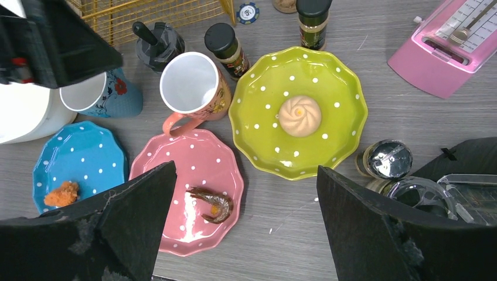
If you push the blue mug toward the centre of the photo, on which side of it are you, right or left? left
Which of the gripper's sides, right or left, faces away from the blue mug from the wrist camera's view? right
